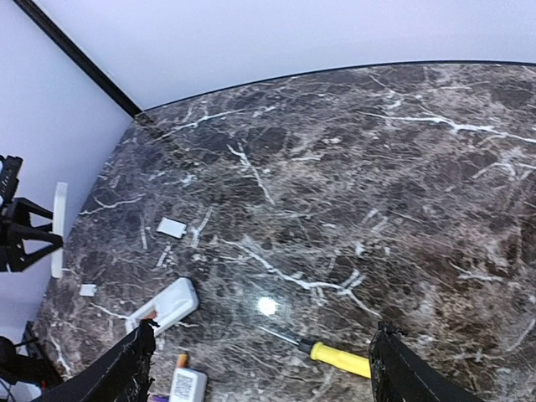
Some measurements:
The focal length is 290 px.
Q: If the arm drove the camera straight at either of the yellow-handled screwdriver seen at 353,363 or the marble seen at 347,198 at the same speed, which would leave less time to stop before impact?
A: The yellow-handled screwdriver
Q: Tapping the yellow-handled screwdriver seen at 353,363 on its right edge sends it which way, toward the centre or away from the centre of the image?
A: Toward the centre
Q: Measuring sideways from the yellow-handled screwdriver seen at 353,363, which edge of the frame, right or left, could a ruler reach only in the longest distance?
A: Left
